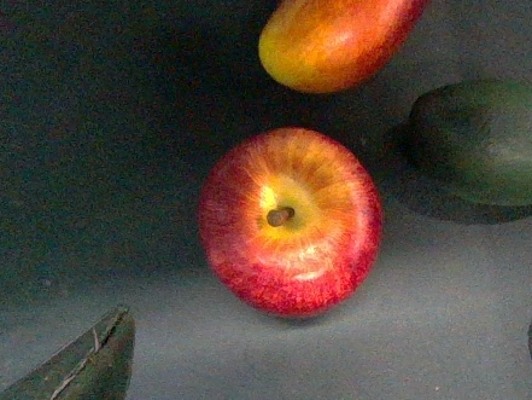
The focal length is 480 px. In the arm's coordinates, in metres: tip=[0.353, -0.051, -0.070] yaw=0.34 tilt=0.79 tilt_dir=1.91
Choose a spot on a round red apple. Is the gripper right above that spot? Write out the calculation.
Round red apple: at (290, 213)
Going straight down, the gripper lands at: (305, 338)
Gap right in the image ≈ -0.009 m
Gap up in the image ≈ 0.044 m
Image right, in the arm's axes = (cos(yaw), sin(yaw)) = (cos(0.34), sin(0.34)) = (0.943, 0.333)
Image up, in the arm's axes = (-sin(yaw), cos(yaw)) = (-0.333, 0.943)
Move = gap right · image right + gap up · image up = -0.009 · (0.943, 0.333) + 0.044 · (-0.333, 0.943) = (-0.023, 0.038) m
Goal = tip + move = (0.353, -0.051) + (-0.023, 0.038) = (0.330, -0.013) m
Length of the move = √((-0.023)² + 0.038²) = 0.044 m
Lined up (within 0.02 m)? 0.044 ≥ 0.02, so no
